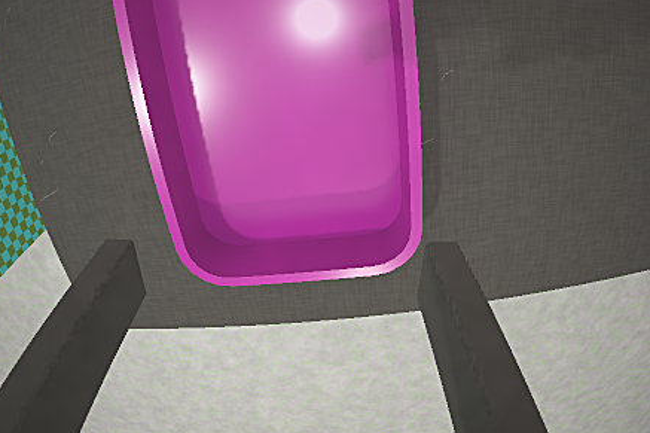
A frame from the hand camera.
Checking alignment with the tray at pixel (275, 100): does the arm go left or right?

Left.

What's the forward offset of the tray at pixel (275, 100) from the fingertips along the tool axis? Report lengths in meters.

0.19 meters.

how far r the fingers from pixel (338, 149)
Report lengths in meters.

0.19 meters.

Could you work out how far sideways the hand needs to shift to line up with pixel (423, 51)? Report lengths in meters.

0.08 meters right.

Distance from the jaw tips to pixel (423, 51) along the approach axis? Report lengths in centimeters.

19 centimeters.

